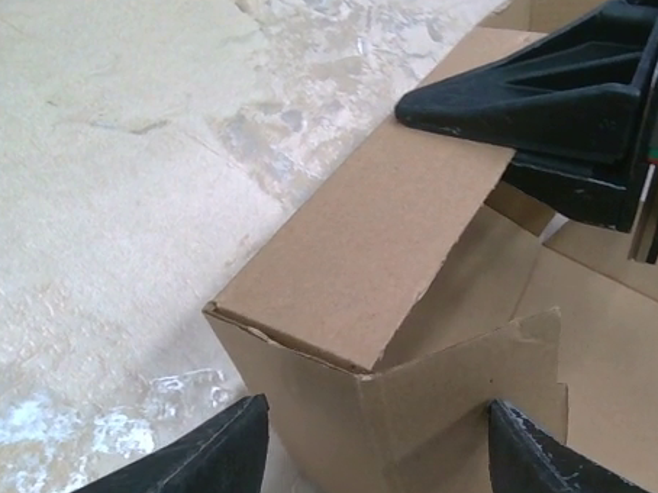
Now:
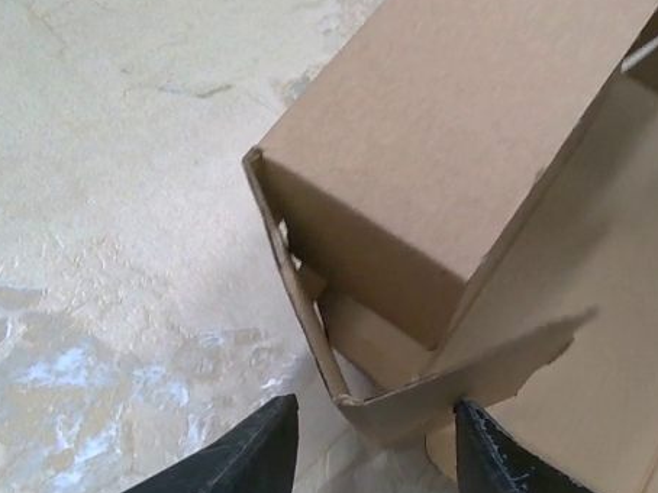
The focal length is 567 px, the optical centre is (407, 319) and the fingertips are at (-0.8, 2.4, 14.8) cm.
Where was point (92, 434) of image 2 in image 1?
[57, 488]
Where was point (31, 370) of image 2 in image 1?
out of view
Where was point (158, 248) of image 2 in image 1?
[107, 293]
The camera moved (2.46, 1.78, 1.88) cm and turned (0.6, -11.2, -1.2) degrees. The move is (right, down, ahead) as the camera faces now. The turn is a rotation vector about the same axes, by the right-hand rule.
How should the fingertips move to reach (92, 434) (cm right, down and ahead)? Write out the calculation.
Match in image 1: (57, 488)
Lens distortion: small
Corrected for the turn = (57, 488) rotated by (-0.6, 11.2, 1.2) degrees = (191, 473)
Disparity in x = 191 - 92 = 99 px
Pixels from centre = 191 - 407 = -216 px
Depth = (focal length · move right - pixels from centre · move ahead) / disparity = (567 · 2.46 - (-216) · 1.88) / 99 = (1394.82 - (-406.08)) / 99 = 1800.9 / 99 = 18.2 cm
Right of the camera ≈ -10.3 cm
Down from the camera ≈ 3.7 cm
From the fingertips = (right, down, depth) - fingertips = (-10.3, 3.7, 18.2) - (-0.8, 2.4, 14.8) = (-9.5, 1.3, 3.4) cm
Between the fingers? no
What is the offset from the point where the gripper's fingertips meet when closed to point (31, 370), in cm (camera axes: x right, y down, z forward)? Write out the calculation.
Match in image 1: out of view, so can't triangulate
Estimated depth ≈ 18.7 cm
Right of the camera ≈ -12.6 cm
Down from the camera ≈ 1.7 cm
From the fingertips = (right, down, depth) - fingertips = (-12.6, 1.7, 18.7) - (-0.8, 2.4, 14.8) = (-11.8, -0.7, 3.9) cm
Between the fingers? no
